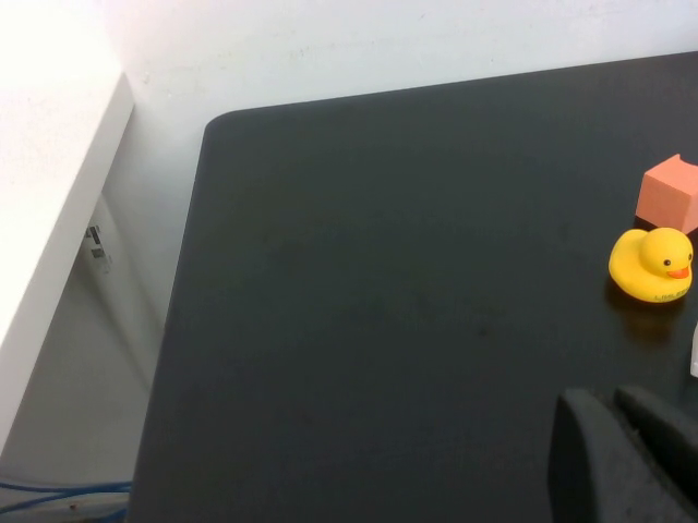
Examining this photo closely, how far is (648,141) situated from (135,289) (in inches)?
23.48

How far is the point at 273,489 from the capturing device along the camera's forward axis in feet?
1.103

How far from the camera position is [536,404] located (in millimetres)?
358

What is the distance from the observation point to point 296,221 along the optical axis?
0.512 meters

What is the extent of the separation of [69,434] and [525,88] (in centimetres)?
81.5

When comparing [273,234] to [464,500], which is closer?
[464,500]

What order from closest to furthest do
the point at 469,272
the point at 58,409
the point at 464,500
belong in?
1. the point at 464,500
2. the point at 469,272
3. the point at 58,409

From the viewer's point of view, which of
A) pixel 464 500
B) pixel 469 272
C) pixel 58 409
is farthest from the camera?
pixel 58 409

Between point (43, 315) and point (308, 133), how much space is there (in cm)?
29.3

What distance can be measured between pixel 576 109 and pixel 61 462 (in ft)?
3.000

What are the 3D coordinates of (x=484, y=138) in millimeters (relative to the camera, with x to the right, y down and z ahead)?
(115, -112, 578)

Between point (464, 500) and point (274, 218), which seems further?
point (274, 218)

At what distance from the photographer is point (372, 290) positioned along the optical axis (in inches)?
17.39

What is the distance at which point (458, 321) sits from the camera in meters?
0.411

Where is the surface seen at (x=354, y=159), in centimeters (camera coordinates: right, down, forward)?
(0.3, -9.4, 57.4)

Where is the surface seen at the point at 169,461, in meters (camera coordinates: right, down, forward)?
(-0.097, 0.103, 0.355)

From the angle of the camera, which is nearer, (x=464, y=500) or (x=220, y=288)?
(x=464, y=500)

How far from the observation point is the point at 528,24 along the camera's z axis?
63.8 cm

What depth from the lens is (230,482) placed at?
0.342 m

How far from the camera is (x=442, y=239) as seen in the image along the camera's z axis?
18.75 inches

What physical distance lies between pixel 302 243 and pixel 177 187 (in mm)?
317

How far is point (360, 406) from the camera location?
369 mm

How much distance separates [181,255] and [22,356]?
0.136 metres
